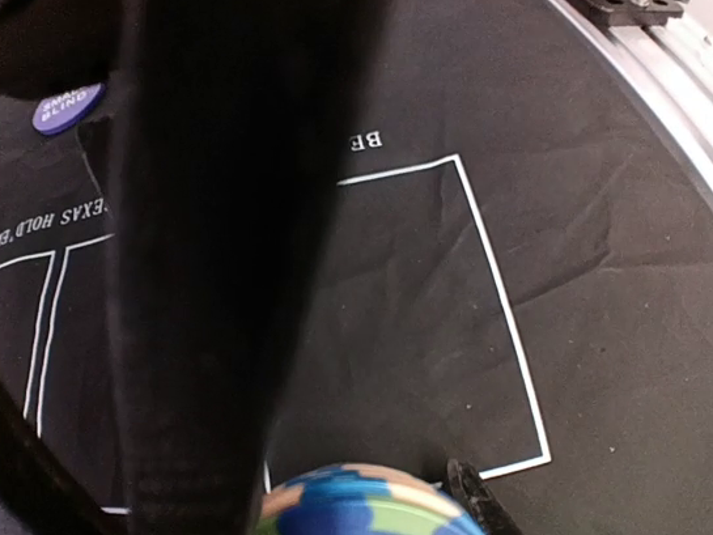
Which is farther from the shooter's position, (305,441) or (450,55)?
(450,55)

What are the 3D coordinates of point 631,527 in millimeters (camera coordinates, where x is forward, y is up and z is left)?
(81, -63, -67)

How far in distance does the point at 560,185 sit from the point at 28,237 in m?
0.205

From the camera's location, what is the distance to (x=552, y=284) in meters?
0.116

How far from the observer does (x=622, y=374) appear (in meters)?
0.100

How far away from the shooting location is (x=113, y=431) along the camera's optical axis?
111 mm

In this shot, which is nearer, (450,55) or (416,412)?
(416,412)

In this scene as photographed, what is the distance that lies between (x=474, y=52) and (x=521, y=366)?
5.10 inches

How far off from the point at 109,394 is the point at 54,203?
9.6 cm

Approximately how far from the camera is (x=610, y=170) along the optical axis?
13.0cm

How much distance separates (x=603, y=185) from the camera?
0.420ft

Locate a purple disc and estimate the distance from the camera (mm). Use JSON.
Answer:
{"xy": [67, 106], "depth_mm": 190}

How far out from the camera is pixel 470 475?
83 millimetres

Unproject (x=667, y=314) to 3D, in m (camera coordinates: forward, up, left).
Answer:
(0.104, -0.014, -0.088)

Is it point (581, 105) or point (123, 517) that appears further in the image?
point (581, 105)

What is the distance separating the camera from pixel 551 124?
143mm

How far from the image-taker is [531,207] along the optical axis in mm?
128

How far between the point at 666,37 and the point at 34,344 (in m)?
0.316
